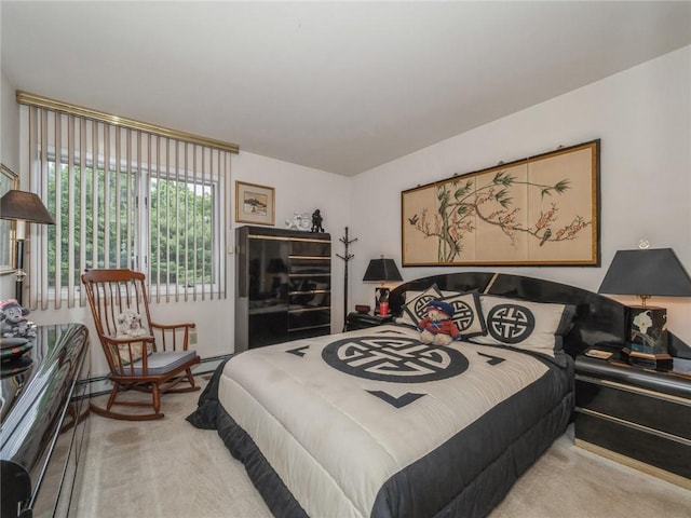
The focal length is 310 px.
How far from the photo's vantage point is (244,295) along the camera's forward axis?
11.5 feet

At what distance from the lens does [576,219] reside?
247 centimetres

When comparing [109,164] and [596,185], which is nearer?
[596,185]

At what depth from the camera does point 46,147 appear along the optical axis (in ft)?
8.77

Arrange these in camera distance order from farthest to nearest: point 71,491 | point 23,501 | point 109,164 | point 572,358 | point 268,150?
point 268,150, point 109,164, point 572,358, point 71,491, point 23,501

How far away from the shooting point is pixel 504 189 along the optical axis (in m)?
2.91

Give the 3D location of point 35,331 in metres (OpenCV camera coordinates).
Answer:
(-1.70, 0.40, 1.68)

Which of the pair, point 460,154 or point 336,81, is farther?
point 460,154

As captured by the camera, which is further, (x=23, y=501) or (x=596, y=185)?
(x=596, y=185)

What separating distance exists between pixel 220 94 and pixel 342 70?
106cm

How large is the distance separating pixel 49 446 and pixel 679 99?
11.9 ft

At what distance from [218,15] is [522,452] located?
2.93 metres

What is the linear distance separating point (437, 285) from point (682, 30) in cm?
248

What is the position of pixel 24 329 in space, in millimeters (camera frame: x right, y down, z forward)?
(-1569, 345, 1494)

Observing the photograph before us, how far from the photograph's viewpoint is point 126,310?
2828mm

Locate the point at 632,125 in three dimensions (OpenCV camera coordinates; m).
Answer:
(2.08, -0.97, 2.22)

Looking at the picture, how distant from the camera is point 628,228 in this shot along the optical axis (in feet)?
7.32

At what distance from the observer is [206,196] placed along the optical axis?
356 cm

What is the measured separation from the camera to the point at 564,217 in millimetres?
2539

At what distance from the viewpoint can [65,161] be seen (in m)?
2.79

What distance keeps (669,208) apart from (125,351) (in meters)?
4.20

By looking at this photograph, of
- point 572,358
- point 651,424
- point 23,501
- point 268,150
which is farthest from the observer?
point 268,150

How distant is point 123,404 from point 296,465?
193 centimetres
